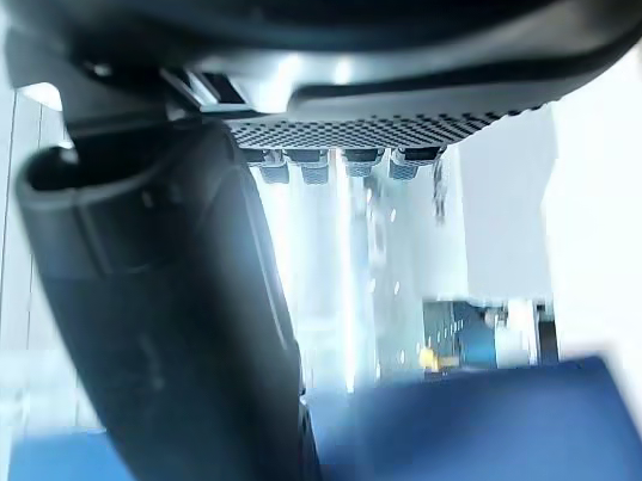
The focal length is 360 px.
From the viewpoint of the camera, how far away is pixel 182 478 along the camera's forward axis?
0.057 meters

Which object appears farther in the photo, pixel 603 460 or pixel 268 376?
pixel 603 460

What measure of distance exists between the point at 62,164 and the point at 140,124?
0.010 m

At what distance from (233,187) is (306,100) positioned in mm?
18

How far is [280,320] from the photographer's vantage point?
0.066 meters

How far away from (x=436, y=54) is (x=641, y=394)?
0.192 meters

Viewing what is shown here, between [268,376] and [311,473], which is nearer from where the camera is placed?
[268,376]

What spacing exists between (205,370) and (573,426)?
13.9 centimetres

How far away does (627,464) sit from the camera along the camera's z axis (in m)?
0.120

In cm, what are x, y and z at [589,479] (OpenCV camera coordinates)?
(9.4, 8.3, 11.6)

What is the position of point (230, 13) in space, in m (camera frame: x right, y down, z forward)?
(-0.010, -0.026, 0.044)

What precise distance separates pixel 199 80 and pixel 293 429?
0.204 feet

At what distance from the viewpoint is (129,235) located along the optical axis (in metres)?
0.042

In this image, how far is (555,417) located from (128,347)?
143mm

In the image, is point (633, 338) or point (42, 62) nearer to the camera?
point (42, 62)

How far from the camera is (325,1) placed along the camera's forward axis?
4.3 centimetres

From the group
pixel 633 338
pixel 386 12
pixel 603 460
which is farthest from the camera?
pixel 633 338

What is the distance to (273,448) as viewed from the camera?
0.062 m

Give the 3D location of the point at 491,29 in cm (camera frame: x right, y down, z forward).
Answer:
(2.1, -2.6, 4.4)

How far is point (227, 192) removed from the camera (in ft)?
0.171

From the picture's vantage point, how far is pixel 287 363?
0.067 metres

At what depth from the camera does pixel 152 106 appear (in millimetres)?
50

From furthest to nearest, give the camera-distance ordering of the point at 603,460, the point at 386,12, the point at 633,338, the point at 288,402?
the point at 633,338, the point at 603,460, the point at 288,402, the point at 386,12
